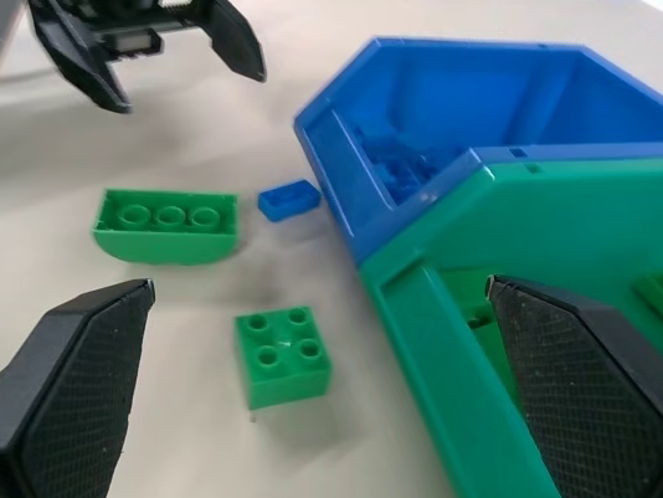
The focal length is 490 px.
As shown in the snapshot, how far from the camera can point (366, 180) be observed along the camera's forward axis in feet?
0.75

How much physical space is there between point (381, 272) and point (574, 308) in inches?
4.70

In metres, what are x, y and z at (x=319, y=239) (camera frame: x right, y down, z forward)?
(-0.006, -0.005, 0.259)

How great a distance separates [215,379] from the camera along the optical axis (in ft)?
0.62

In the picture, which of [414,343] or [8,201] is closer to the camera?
[414,343]

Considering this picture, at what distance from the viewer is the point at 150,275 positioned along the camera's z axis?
0.22 m

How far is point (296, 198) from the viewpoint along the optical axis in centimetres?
26.3

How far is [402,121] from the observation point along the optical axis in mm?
291

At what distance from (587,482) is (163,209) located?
0.20m

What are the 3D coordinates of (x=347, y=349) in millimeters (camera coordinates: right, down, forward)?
(6, 43, 209)

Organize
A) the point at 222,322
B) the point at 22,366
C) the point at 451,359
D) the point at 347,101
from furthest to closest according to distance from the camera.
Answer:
the point at 347,101 > the point at 222,322 > the point at 451,359 > the point at 22,366

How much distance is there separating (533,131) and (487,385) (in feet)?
0.71

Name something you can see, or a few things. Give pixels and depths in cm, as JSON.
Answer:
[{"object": "square green block", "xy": [283, 359], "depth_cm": 18.0}]

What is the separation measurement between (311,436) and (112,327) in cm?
12.0

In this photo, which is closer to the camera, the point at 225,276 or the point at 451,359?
the point at 451,359

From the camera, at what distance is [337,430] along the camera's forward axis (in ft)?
0.60

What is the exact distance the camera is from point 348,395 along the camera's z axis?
0.19m

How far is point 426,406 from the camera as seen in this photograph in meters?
0.16
